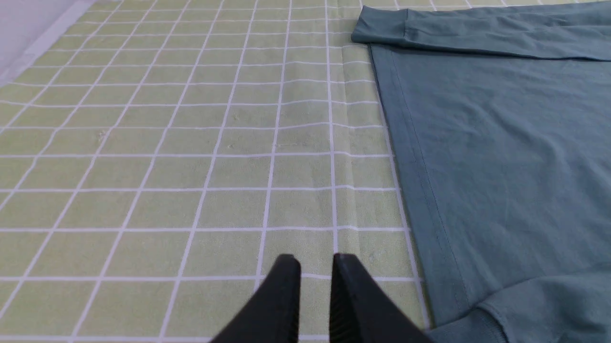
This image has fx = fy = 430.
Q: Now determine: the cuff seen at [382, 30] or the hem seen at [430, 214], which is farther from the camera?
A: The cuff
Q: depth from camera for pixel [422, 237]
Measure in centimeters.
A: Roughly 28.0 centimeters
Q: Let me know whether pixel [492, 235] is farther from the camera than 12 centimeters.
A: Yes
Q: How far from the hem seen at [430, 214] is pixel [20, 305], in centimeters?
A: Roughly 26.0 centimeters
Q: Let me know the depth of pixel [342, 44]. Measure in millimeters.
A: Roughly 499 millimeters
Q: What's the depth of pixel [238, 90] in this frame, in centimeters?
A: Roughly 42.6 centimeters
